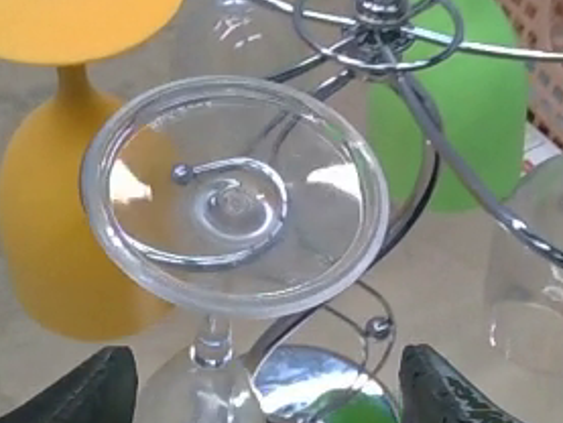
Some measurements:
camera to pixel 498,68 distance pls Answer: around 35.3 cm
